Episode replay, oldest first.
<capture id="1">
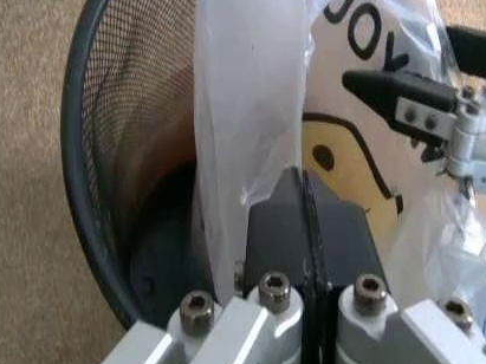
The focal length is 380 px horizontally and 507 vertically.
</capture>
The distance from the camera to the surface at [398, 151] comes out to 236 millimetres.
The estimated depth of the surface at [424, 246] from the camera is 216 millimetres.
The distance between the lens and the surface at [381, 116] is 223 millimetres.
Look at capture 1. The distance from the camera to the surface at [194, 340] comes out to 88 millimetres.
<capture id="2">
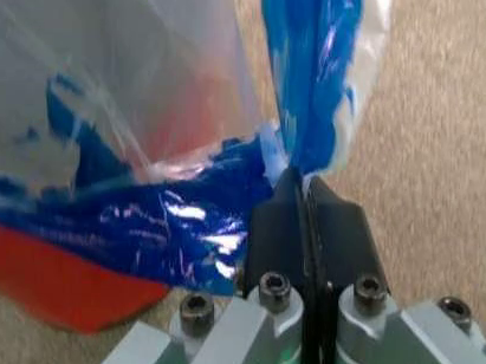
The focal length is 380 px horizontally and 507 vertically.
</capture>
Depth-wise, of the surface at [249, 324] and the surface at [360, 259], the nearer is the surface at [249, 324].
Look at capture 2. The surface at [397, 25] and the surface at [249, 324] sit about 432 millimetres from each other.
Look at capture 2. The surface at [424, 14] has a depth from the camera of 440 millimetres.
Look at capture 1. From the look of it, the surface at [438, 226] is 214 millimetres from the camera.
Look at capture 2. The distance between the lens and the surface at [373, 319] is 88 millimetres.
